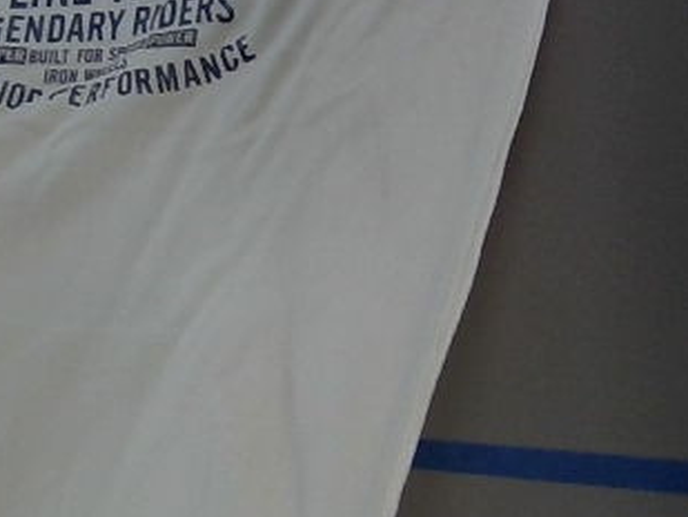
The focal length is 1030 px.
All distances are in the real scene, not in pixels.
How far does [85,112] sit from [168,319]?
9.3cm

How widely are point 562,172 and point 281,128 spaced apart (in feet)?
0.31

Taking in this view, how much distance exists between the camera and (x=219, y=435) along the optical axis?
32.8 centimetres

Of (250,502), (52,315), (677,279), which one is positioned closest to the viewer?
(250,502)

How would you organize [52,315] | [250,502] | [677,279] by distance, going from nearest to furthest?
1. [250,502]
2. [677,279]
3. [52,315]

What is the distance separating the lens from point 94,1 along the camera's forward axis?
1.313 ft

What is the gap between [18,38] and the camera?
407mm

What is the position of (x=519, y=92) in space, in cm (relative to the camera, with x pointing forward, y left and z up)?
(34.7, -5.7, 5.4)

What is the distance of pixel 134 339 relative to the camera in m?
0.35

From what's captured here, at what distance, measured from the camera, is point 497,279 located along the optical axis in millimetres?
357

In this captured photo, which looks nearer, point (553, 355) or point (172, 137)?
point (553, 355)

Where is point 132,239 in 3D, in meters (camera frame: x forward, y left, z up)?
(0.366, 0.076, 0.007)

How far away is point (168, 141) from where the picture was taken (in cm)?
37.4

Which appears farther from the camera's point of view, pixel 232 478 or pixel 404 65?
pixel 404 65

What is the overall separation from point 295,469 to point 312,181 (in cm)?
9.8

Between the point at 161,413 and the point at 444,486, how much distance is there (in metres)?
0.10

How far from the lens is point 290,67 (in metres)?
0.37

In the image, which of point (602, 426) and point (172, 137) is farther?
point (172, 137)

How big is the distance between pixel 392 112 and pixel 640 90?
3.12 inches

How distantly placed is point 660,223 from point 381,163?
0.09 meters

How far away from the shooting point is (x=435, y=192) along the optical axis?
13.58 inches

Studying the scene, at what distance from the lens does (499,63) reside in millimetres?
352

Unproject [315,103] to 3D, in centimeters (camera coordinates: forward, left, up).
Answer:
(36.2, 1.0, 5.4)
